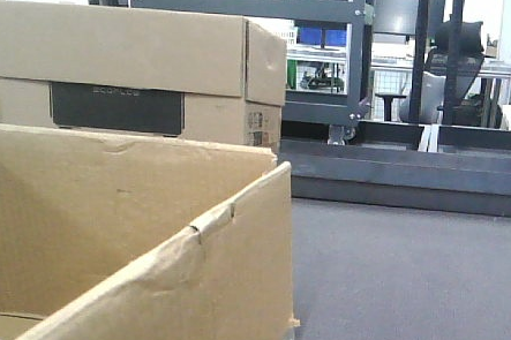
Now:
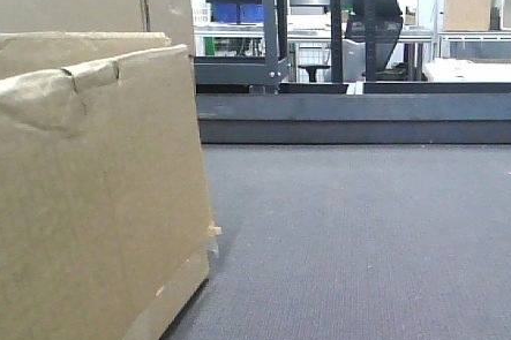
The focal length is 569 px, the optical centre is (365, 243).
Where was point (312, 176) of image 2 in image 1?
[383, 247]
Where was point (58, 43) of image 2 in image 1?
[177, 148]
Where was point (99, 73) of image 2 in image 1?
[219, 219]
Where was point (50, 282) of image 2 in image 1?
out of view
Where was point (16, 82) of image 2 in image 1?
[156, 255]
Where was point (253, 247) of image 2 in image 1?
[324, 329]
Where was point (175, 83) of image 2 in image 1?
[277, 200]
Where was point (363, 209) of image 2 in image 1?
[432, 293]
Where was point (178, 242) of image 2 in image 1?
out of view
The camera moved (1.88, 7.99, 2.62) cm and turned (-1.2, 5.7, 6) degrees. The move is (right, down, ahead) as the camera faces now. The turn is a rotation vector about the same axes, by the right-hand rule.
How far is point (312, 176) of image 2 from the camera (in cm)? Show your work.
In image 1: (383, 247)
Lens distortion: small
With the camera's turn undone = (383, 247) rotated by (1.2, -5.7, -6) degrees = (326, 236)
Disparity in y = 236 - 176 = 60 px
Pixels from centre = 236 - 243 = -7 px
Depth = (focal length · move down - pixels from centre · move ahead) / disparity = (569 · 7.99 - (-7) · 2.62) / 60 = (4546.31 - (-18.34)) / 60 = 4564.65 / 60 = 76.1 cm
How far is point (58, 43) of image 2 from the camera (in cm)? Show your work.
In image 1: (177, 148)
Lens distortion: small
With the camera's turn undone = (177, 148) rotated by (1.2, -5.7, -6) degrees = (101, 156)
Disparity in y = 156 - 43 = 113 px
Pixels from centre = 156 - 243 = -87 px
Depth = (focal length · move down - pixels from centre · move ahead) / disparity = (569 · 7.99 - (-87) · 2.62) / 113 = (4546.31 - (-227.94)) / 113 = 4774.25 / 113 = 42.2 cm
